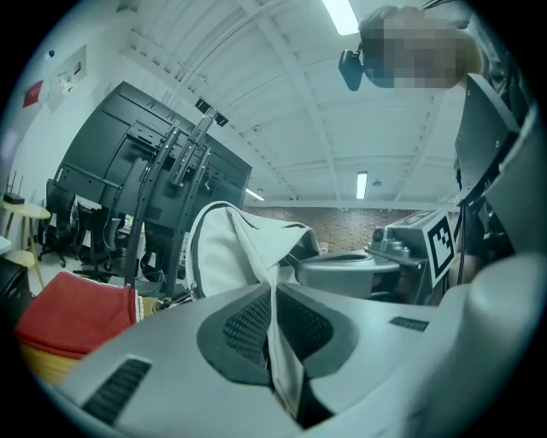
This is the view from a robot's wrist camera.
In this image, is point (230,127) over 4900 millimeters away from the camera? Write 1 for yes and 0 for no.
0
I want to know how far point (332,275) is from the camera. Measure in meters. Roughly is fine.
0.10 meters.
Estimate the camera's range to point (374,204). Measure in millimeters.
3206 millimeters.
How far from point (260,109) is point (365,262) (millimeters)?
2328 millimeters.
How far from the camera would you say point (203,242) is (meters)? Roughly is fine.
0.14 meters.
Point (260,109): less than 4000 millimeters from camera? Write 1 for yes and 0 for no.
1
